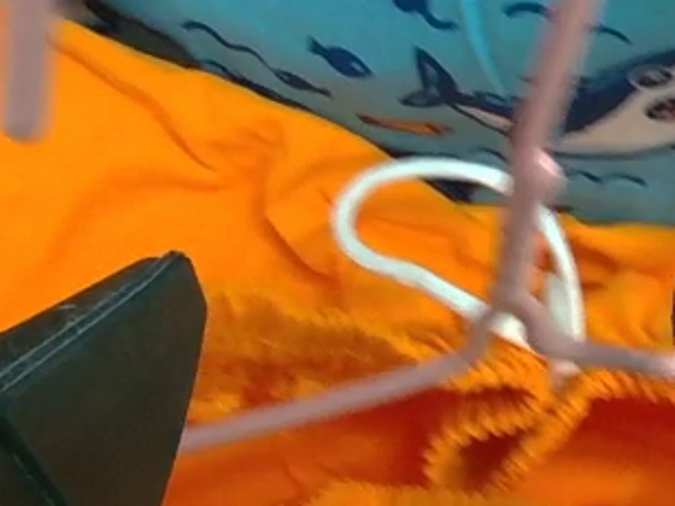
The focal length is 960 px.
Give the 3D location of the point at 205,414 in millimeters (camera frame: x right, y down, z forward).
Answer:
(-30, 38, 238)

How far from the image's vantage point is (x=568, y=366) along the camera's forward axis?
218mm

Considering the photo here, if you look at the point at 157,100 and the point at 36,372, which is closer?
the point at 36,372

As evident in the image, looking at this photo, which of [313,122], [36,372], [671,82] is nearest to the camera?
[36,372]

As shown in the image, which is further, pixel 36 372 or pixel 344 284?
pixel 344 284

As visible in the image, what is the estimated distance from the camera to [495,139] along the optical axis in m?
0.239

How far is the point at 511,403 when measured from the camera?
8.70 inches

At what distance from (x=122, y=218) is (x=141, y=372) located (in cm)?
14.3

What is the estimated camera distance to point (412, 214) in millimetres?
263

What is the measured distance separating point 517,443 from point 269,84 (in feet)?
0.362

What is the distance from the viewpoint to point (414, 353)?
9.01 inches

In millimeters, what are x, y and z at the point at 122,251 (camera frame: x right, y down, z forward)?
(-57, -1, 266)

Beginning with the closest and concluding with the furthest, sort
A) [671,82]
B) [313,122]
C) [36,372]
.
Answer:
[36,372] → [671,82] → [313,122]

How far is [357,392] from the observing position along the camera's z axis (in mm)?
226

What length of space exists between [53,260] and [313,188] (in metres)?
0.073

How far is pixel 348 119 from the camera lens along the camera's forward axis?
247 millimetres

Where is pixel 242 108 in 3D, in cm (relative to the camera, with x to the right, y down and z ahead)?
(-2.4, -3.8, 25.6)

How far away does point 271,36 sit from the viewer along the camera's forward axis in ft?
0.789

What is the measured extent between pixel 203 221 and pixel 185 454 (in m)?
0.064

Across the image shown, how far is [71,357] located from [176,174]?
162mm

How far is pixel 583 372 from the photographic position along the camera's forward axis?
0.218 metres
